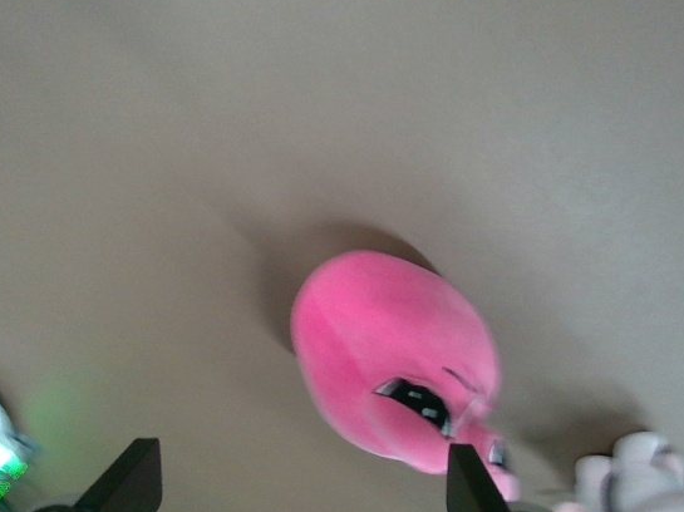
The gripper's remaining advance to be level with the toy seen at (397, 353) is 6.0 inches.
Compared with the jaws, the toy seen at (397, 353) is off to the right.
